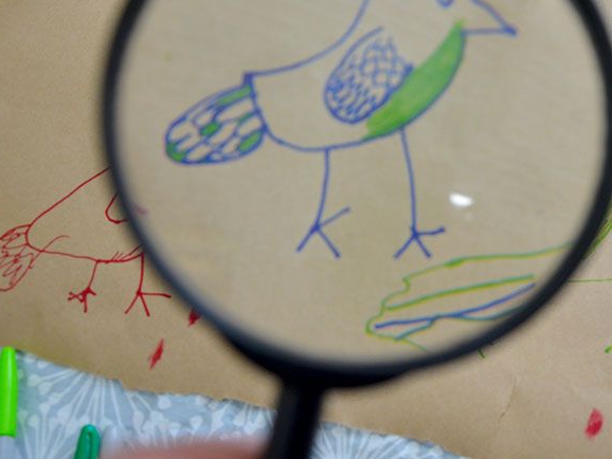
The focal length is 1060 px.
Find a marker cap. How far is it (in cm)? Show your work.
Location: (4, 395)
Edges: (1, 435), (7, 347)
Span in pixels = √((7 − 1)² + (435 − 347)²) = 88 px
Physical span ≈ 4.7 cm
Distance from the camera = focal length × physical span / span in pixels = 1060 × 4.7 / 88 = 56.6 cm
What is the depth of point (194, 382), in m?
0.575
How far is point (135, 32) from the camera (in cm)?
42.7
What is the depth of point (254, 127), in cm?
45.6
